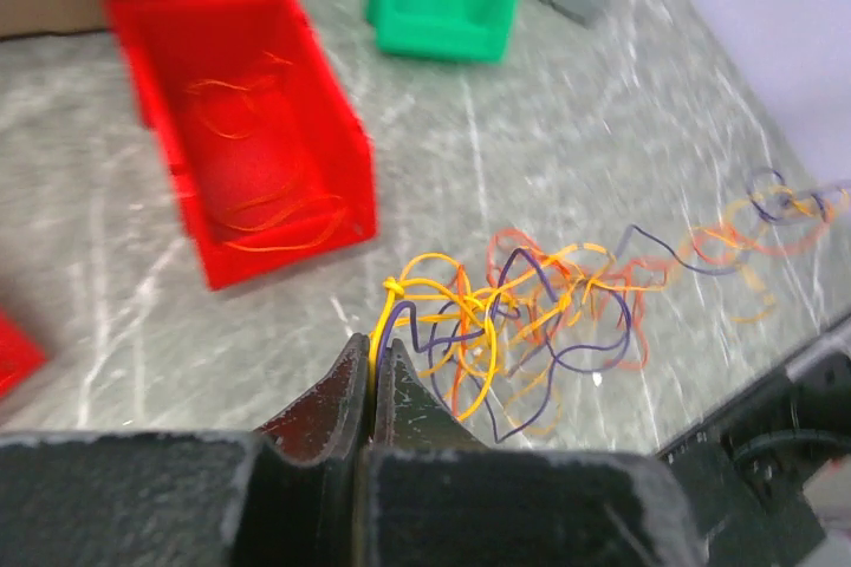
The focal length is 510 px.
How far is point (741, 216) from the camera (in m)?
0.538
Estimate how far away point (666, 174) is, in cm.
52.3
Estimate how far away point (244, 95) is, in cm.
39.5
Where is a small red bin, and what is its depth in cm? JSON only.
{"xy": [242, 103], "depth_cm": 39.3}
